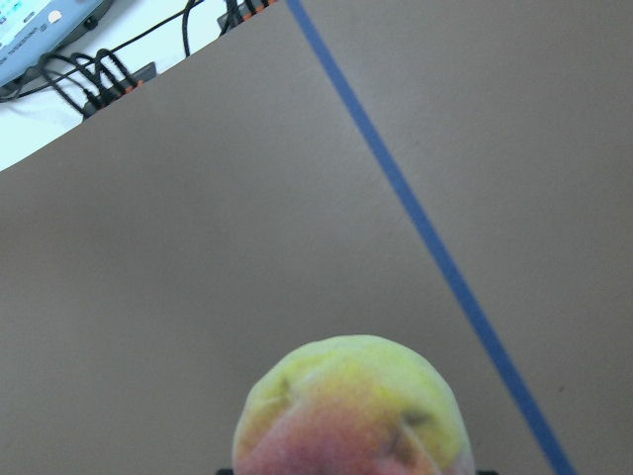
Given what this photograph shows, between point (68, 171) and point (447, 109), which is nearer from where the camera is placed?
point (447, 109)

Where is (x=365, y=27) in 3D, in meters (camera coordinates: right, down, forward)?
(0.038, -0.162, 0.354)

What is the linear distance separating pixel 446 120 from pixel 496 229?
3.35 inches

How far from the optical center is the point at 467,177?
30.5cm

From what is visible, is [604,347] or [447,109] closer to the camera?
[604,347]

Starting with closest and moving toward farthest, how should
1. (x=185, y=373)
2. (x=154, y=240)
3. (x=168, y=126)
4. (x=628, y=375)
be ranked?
(x=628, y=375)
(x=185, y=373)
(x=154, y=240)
(x=168, y=126)

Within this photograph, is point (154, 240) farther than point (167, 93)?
No

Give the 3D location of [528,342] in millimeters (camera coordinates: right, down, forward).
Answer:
(125, 63, 269)

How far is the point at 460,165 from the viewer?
0.308 metres

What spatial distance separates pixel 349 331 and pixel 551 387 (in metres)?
0.120

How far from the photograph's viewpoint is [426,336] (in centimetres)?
28.2

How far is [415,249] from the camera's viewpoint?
0.979ft

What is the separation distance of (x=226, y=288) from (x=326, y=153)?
0.120 m

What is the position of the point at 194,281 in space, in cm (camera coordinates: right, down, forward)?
(-8.7, 3.2, 32.3)

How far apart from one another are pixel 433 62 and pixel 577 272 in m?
0.175

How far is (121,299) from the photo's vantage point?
329 mm

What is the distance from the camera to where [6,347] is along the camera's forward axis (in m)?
0.336

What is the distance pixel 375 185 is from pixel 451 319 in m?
0.102

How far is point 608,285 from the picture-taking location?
269mm

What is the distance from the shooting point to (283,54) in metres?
0.362

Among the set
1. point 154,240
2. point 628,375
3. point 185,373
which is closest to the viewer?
point 628,375

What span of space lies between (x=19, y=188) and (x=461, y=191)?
0.350 m

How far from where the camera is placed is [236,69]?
36.7 cm
